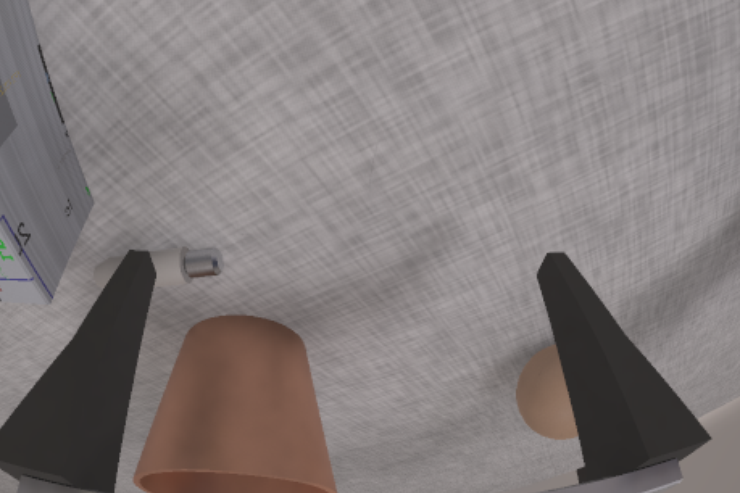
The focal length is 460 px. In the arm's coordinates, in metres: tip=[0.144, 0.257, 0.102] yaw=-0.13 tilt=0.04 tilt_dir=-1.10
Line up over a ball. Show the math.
Ball: at (545, 397)
Where the gripper would land: (343, 167)
Gap right in the picture ~ 0.111 m
Gap up in the picture ~ -0.119 m
Picture right, in the arm's axes = (cos(yaw), sin(yaw)) = (cos(-0.13), sin(-0.13)) = (0.992, -0.130)
Picture up, in the arm's axes = (-sin(yaw), cos(yaw)) = (0.130, 0.992)
Move = gap right * picture right + gap up * picture up = 0.111 * (0.992, -0.130) + (-0.119) * (0.130, 0.992) = (0.095, -0.132) m
Target = tip + move = (0.144, 0.257) + (0.095, -0.132) = (0.239, 0.125) m
Distance to move = sqrt(0.095**2 + (-0.132)**2) = 0.163 m
Lined up already (within 0.02 m)? 0.163 >= 0.02, so no
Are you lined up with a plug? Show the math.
Plug: at (170, 266)
Where the gripper would land: (343, 167)
Gap right in the picture ~ -0.065 m
Gap up in the picture ~ -0.037 m
Picture right, in the arm's axes = (cos(yaw), sin(yaw)) = (cos(-0.13), sin(-0.13)) = (0.992, -0.130)
Picture up, in the arm's axes = (-sin(yaw), cos(yaw)) = (0.130, 0.992)
Move = gap right * picture right + gap up * picture up = -0.065 * (0.992, -0.130) + (-0.037) * (0.130, 0.992) = (-0.069, -0.028) m
Target = tip + move = (0.144, 0.257) + (-0.069, -0.028) = (0.075, 0.229) m
Distance to move = sqrt((-0.069)**2 + (-0.028)**2) = 0.074 m
Lined up (within 0.02 m)? 0.074 >= 0.02, so no
